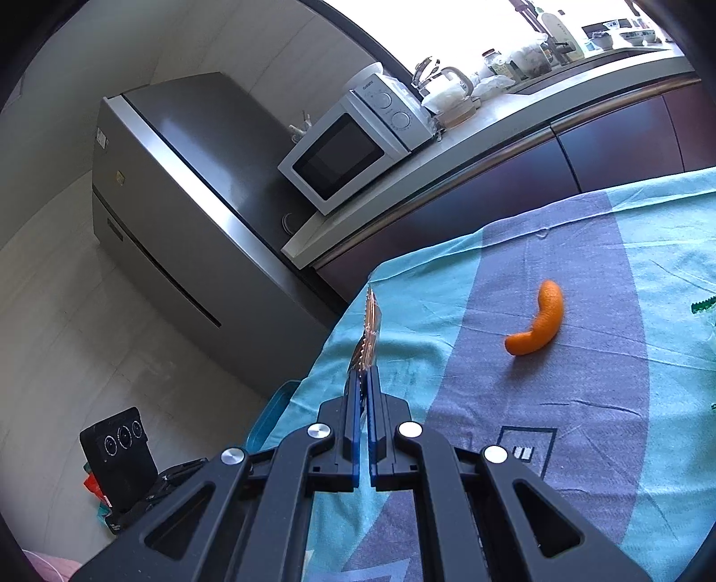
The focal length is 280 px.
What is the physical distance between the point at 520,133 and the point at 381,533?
60.8 cm

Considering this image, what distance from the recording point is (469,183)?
478mm

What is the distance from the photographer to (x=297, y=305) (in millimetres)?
783

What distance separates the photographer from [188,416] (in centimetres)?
118.4

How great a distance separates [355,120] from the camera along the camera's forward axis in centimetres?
60.0

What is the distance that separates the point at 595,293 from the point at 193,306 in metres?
1.238

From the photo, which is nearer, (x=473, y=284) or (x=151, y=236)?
(x=473, y=284)

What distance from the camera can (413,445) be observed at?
74 mm

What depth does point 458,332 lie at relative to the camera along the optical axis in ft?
0.805

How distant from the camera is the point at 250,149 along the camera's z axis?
2.667 ft

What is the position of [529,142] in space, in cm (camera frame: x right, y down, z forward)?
(31.6, -31.4, 37.1)

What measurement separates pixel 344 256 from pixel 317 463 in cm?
67.4

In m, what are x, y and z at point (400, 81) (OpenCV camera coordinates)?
(0.152, -0.874, 0.772)

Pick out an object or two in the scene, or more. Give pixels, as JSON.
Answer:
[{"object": "wrapper", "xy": [369, 331]}]

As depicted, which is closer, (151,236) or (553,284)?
(553,284)

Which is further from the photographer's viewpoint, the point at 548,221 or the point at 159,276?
the point at 159,276

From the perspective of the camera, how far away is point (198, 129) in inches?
25.95

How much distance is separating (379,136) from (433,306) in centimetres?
55.1
